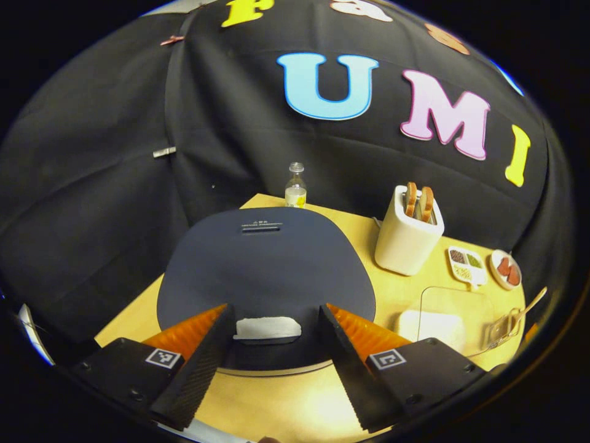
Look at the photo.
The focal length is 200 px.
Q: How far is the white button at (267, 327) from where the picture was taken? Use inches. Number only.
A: 5.5
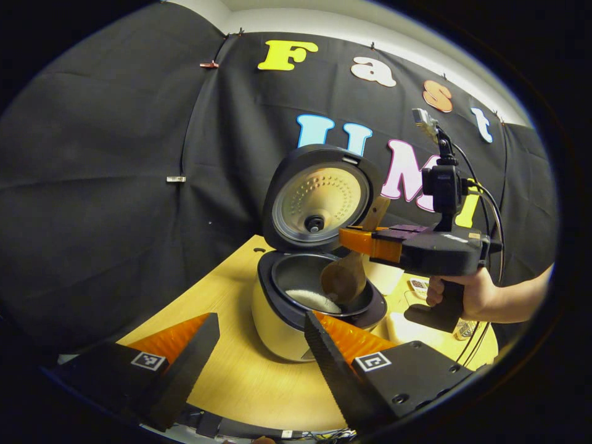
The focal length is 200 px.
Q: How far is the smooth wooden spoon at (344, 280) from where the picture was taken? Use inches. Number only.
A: 12.6
